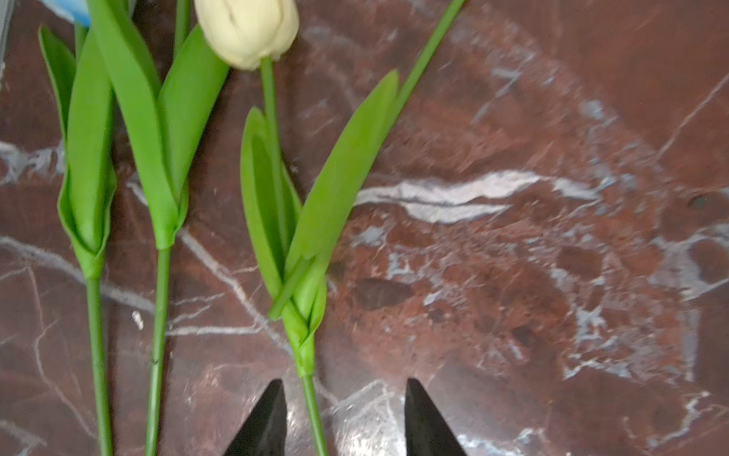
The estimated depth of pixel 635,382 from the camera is 6 inches.
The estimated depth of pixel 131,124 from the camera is 5 inches.
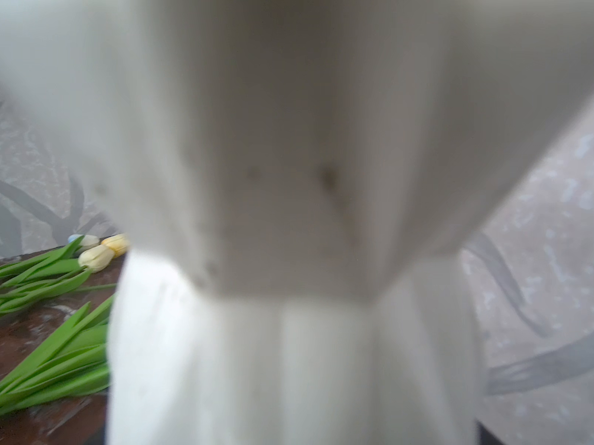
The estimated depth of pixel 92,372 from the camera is 8 inches.
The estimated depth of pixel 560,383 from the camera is 8 inches.
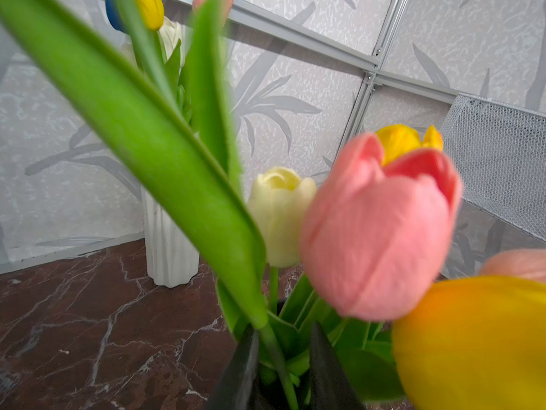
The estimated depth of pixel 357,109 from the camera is 28 inches.
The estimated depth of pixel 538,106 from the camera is 17 inches.
